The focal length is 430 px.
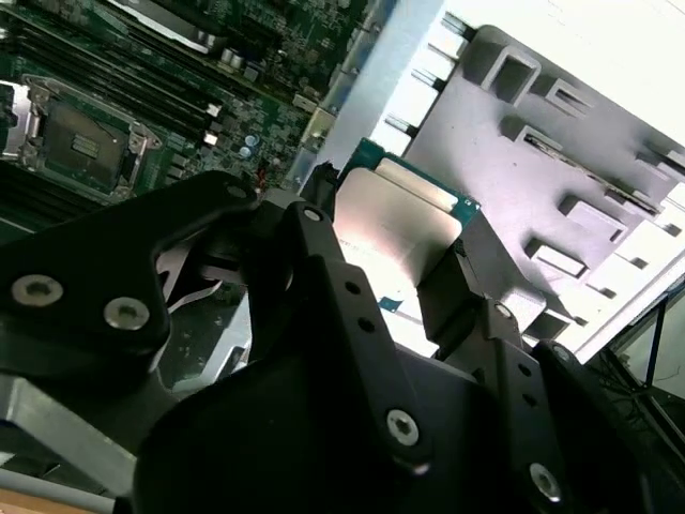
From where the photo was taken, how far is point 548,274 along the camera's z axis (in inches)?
15.48

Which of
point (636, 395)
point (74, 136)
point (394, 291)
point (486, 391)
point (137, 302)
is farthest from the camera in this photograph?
point (636, 395)

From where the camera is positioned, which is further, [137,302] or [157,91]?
[157,91]

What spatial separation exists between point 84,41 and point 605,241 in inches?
17.52

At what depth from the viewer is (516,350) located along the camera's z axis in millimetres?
103

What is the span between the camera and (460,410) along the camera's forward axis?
83 millimetres

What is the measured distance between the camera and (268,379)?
0.238ft

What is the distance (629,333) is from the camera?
1.29m

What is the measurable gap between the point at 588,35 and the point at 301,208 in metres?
0.29

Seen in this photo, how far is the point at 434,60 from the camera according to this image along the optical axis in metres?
0.31

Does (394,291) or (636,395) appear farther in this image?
(636,395)

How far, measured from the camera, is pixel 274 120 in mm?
317

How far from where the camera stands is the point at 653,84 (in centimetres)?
31.5

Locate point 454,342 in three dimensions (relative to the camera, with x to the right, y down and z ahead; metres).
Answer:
(0.033, 0.026, 0.125)

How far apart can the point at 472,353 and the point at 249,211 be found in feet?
0.23

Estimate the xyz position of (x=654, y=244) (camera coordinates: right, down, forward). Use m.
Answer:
(0.290, -0.009, 0.389)

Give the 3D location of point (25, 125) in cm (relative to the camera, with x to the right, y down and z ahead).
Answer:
(-23.3, -9.4, 30.9)

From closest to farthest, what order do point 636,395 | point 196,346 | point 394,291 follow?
1. point 394,291
2. point 196,346
3. point 636,395

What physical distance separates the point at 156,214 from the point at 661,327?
145.9cm

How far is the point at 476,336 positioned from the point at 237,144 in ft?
0.86

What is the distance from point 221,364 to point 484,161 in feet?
0.83

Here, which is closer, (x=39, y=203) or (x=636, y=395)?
(x=39, y=203)

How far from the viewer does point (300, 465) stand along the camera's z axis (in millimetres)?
62
